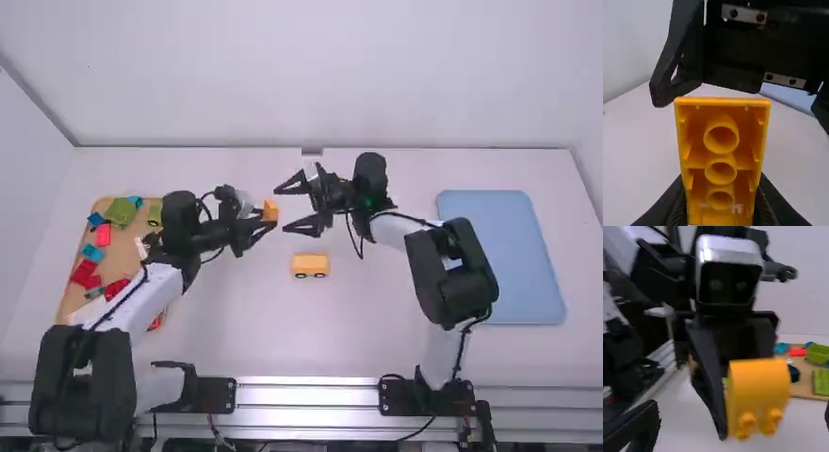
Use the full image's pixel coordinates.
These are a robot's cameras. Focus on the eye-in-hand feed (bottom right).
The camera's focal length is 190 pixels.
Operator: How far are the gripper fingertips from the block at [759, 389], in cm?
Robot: 1.3 cm.
